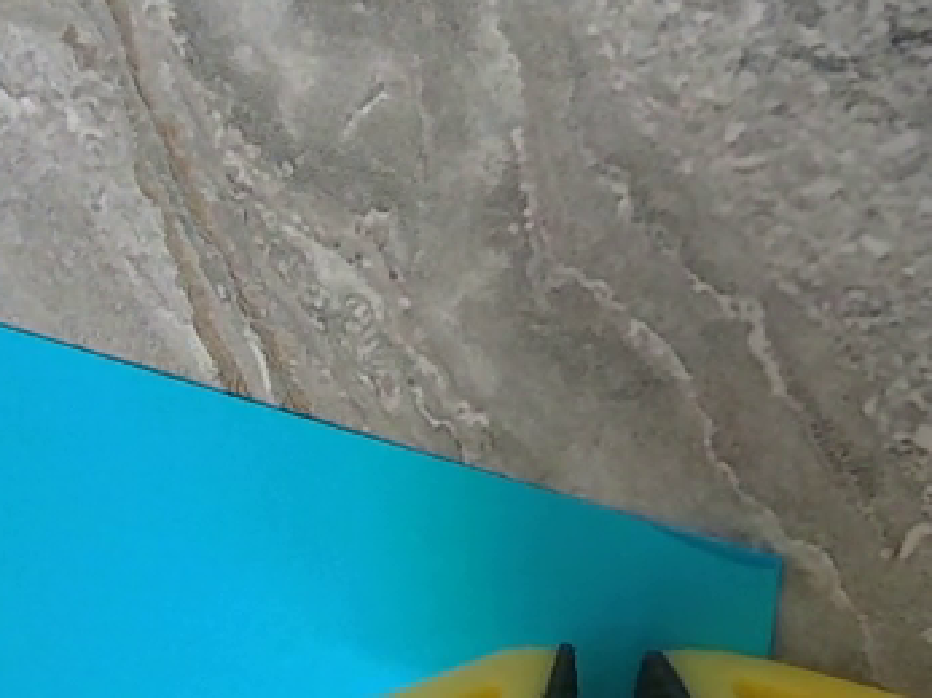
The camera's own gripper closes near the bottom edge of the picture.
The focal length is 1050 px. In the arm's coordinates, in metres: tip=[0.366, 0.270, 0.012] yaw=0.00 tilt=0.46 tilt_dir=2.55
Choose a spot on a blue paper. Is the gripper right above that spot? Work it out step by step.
Blue paper: pixel (208, 570)
Where the gripper would land: (625, 688)
Gap right in the picture ≈ -0.046 m
Gap up in the picture ≈ 0.004 m
Picture right, in the arm's axes = (cos(yaw), sin(yaw)) = (cos(0.00), sin(0.00)) = (1.000, 0.000)
Picture up, in the arm's axes = (-sin(yaw), cos(yaw)) = (0.000, 1.000)
Move = gap right × picture right + gap up × picture up = -0.046 × (1.000, 0.000) + 0.004 × (0.000, 1.000) = (-0.046, 0.004) m
Goal = tip + move = (0.366, 0.270) + (-0.046, 0.004) = (0.320, 0.274) m
Distance to move = √((-0.046)² + 0.004²) = 0.046 m
Lined up (within 0.02 m)? 0.046 ≥ 0.02, so no
